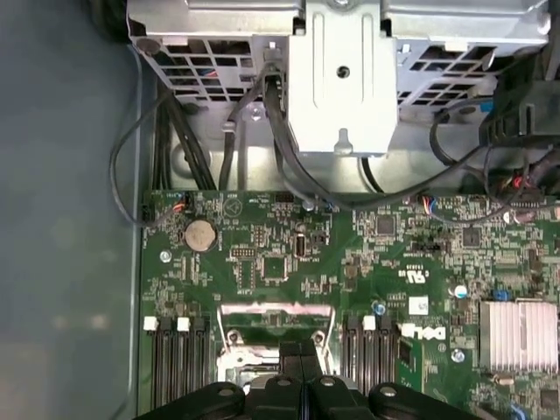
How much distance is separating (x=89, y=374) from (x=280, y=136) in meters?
0.152

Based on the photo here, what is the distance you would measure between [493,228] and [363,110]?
0.478 feet

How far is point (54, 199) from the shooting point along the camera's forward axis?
142mm

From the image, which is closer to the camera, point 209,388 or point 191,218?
point 209,388

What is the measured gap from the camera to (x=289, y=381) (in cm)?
10.8

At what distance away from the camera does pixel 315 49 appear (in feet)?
0.503

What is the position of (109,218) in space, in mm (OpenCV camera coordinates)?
(-93, 3, 192)

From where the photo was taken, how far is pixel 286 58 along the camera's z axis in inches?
6.28

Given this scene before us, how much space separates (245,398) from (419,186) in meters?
0.173

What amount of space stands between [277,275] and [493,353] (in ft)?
0.480

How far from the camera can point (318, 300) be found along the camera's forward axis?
230mm

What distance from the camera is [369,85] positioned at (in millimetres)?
153

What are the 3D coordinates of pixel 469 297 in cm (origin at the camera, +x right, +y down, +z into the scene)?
(12.8, 5.6, 23.0)

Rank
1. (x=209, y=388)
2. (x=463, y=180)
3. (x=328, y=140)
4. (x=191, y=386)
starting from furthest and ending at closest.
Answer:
(x=463, y=180) → (x=191, y=386) → (x=328, y=140) → (x=209, y=388)

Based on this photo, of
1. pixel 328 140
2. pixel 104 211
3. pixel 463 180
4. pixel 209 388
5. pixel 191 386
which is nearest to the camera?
pixel 209 388

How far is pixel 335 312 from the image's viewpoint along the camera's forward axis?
22.9 cm

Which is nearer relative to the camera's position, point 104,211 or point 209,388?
point 209,388

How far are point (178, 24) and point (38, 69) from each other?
0.061 meters

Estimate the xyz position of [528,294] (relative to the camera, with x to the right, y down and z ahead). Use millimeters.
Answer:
(168, 54, 230)

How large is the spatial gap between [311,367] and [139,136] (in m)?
0.180

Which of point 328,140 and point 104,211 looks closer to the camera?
point 328,140

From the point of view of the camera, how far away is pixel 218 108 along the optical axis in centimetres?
25.2

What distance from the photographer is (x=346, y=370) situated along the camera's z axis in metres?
0.225
